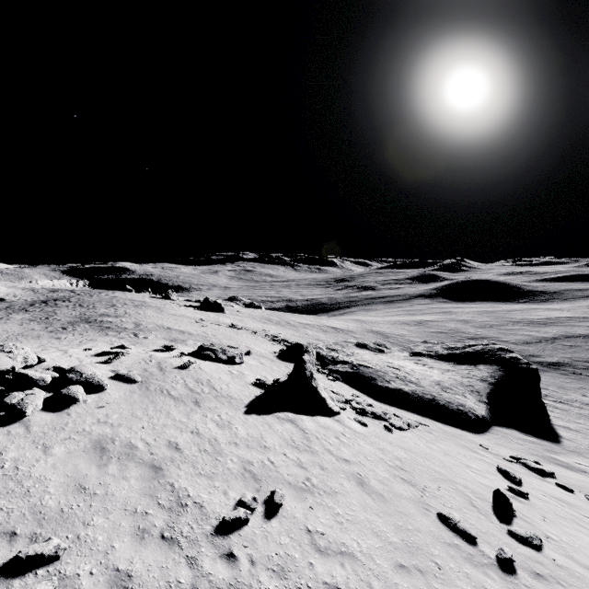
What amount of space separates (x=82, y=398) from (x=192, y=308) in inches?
1904

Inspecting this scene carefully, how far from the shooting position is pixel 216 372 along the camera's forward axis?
54.6 ft

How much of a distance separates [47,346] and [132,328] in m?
10.7

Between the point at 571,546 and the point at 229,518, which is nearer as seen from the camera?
the point at 229,518

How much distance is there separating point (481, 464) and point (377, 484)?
8.55m

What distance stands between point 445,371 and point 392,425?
19.4m

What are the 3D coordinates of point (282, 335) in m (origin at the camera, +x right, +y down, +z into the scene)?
(-1.98, 6.52, 46.91)

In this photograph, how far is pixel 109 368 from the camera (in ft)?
46.5

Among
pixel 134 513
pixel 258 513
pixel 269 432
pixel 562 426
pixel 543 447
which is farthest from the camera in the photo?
pixel 562 426

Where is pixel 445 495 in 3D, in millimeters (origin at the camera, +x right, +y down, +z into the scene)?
(5639, 7490, 10969)

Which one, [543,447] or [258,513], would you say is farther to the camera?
[543,447]

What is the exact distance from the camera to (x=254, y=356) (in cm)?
2595

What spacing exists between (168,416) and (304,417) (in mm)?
6254

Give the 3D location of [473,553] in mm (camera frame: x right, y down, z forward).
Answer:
(5067, 7333, 8336)

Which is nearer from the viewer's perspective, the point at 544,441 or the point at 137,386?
the point at 137,386

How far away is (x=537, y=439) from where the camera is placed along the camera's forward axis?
2212 centimetres

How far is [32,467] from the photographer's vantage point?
7.13 meters

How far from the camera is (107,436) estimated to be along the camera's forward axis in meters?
9.04

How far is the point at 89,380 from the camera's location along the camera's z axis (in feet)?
37.3

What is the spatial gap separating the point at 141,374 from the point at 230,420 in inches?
215

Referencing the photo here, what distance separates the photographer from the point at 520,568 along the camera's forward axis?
26.9 ft

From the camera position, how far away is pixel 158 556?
19.9 ft

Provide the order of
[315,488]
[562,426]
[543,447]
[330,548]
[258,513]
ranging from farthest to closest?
[562,426], [543,447], [315,488], [258,513], [330,548]
